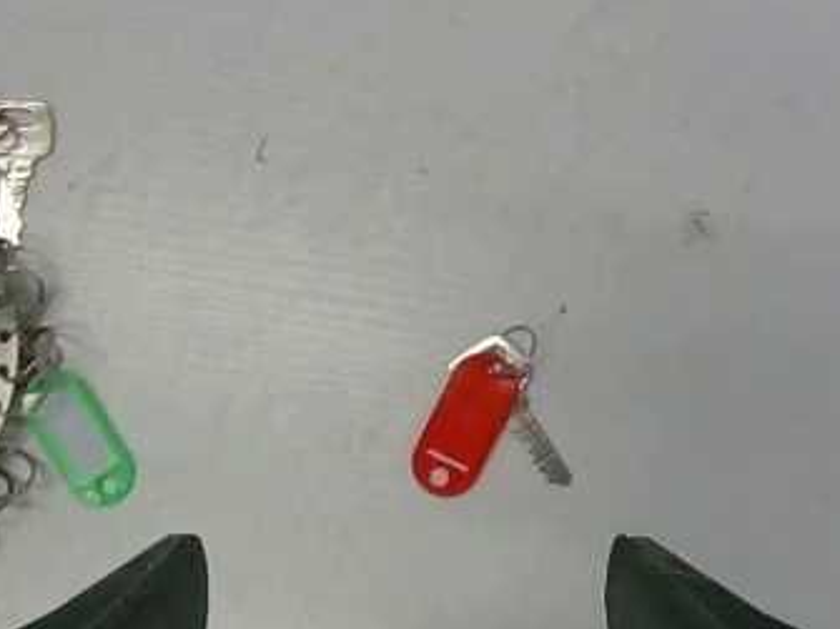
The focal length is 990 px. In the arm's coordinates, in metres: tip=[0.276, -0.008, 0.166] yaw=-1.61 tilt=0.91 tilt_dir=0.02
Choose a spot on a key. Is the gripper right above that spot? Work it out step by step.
Key: pixel (467, 427)
Spot straight below the gripper: (450, 511)
Gap right in the image ≈ 0.005 m
Gap up in the image ≈ 0.027 m
Image right, in the arm's axes = (cos(yaw), sin(yaw)) = (cos(-1.61), sin(-1.61)) = (-0.039, -0.999)
Image up, in the arm's axes = (-sin(yaw), cos(yaw)) = (0.999, -0.039)
Move = gap right × image right + gap up × image up = 0.005 × (-0.039, -0.999) + 0.027 × (0.999, -0.039) = (0.027, -0.006) m
Goal = tip + move = (0.276, -0.008) + (0.027, -0.006) = (0.303, -0.014) m
Distance to move = √(0.027² + (-0.006)²) = 0.028 m
Lined up (within 0.02 m)? 0.028 ≥ 0.02, so no
